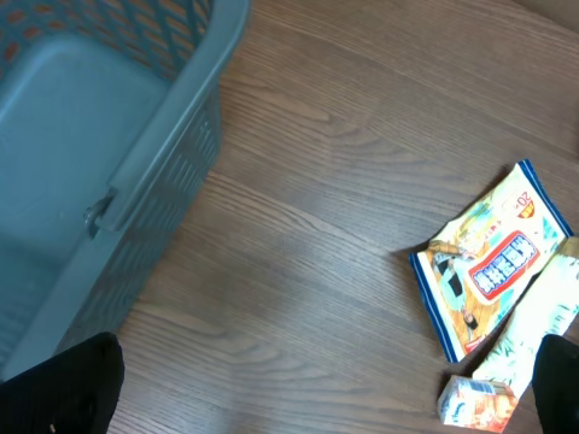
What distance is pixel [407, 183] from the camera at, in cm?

About 47.4 centimeters.

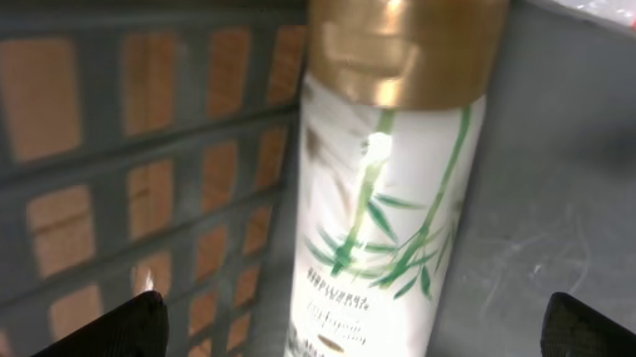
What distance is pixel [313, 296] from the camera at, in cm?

About 14.7 centimeters.

